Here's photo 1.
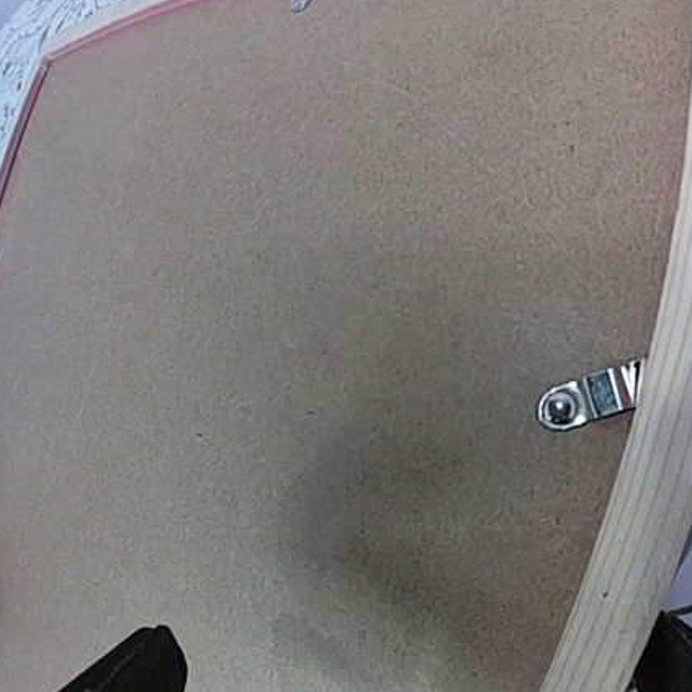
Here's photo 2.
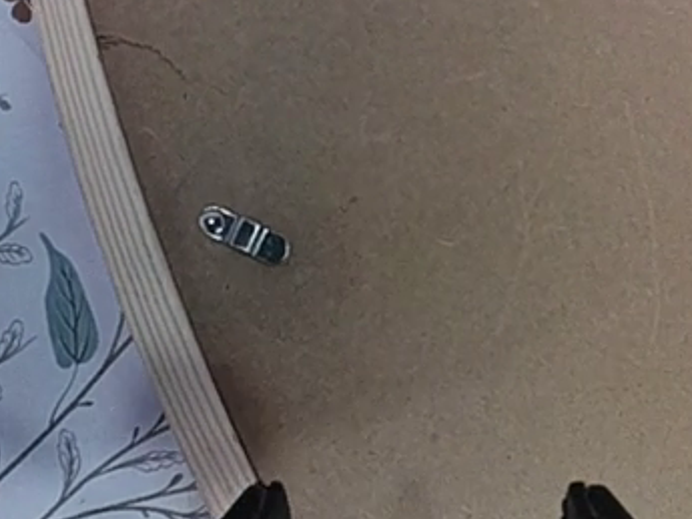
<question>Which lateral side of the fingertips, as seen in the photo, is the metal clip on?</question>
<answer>left</answer>
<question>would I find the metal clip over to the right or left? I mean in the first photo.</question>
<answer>right</answer>
